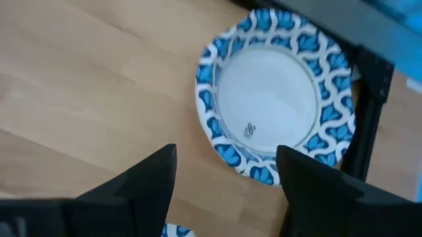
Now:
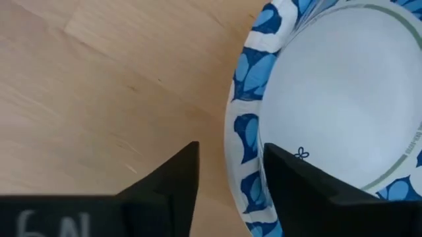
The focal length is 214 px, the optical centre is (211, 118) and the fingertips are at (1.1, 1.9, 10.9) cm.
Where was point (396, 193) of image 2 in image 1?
[313, 142]
